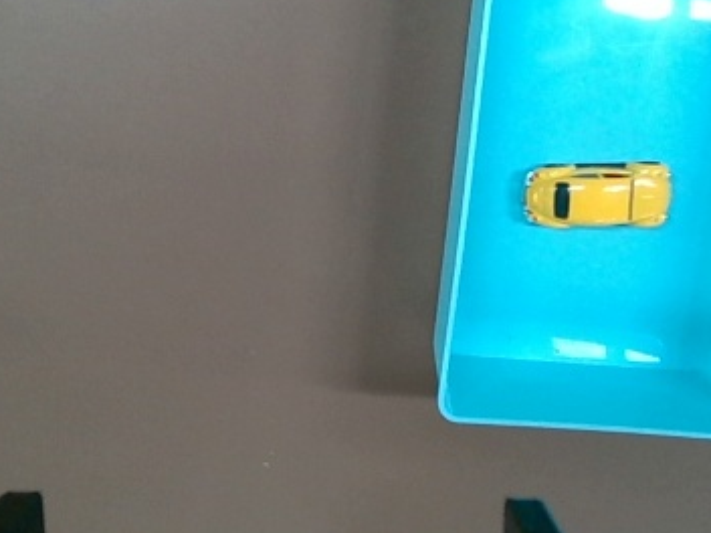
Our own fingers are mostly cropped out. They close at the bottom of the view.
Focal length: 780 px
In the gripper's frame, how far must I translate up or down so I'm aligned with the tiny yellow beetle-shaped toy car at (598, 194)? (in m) It's 0.040 m up in the gripper's frame.
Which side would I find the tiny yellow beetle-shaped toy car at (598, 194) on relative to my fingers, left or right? Easy: right.
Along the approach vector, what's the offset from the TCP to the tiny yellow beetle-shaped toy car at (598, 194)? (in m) Approx. 0.397 m.
